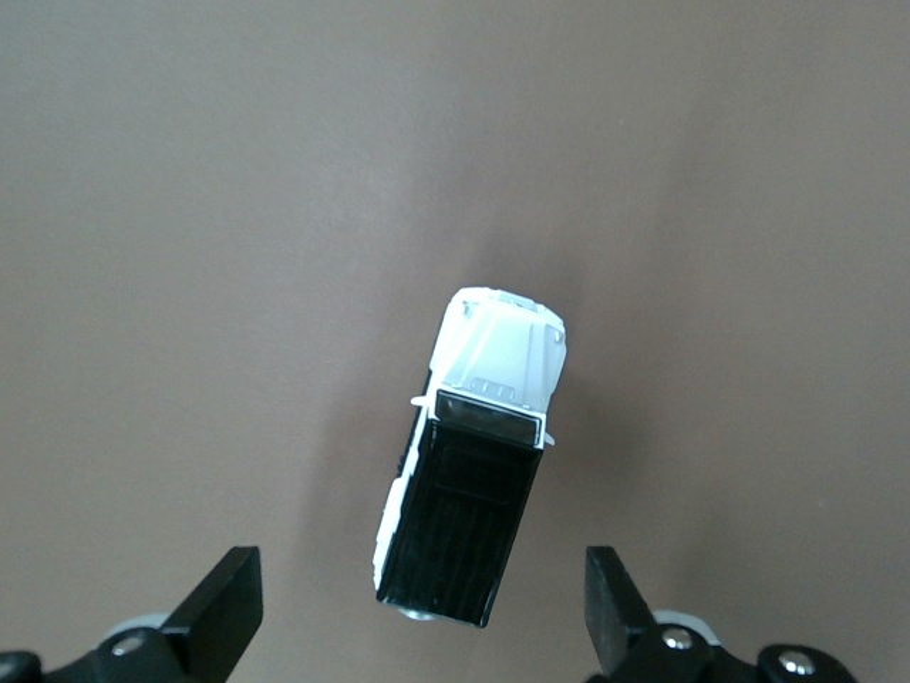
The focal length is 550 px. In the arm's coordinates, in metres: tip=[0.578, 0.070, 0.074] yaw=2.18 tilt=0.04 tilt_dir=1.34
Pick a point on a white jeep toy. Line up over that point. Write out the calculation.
White jeep toy: pixel (484, 456)
Spot straight below the gripper: (428, 509)
Gap right in the picture ~ 0.020 m
Gap up in the picture ~ 0.019 m
Picture right, in the arm's axes = (cos(yaw), sin(yaw)) = (cos(2.18), sin(2.18)) = (-0.572, 0.820)
Picture up, in the arm's axes = (-sin(yaw), cos(yaw)) = (-0.820, -0.572)
Move = gap right * picture right + gap up * picture up = 0.020 * (-0.572, 0.820) + 0.019 * (-0.820, -0.572) = (-0.027, 0.006) m
New position = tip + move = (0.578, 0.070) + (-0.027, 0.006) = (0.551, 0.076) m
Length of the move = sqrt((-0.027)**2 + 0.006**2) = 0.028 m
Lined up already (within 0.02 m)? 0.028 >= 0.02, so no
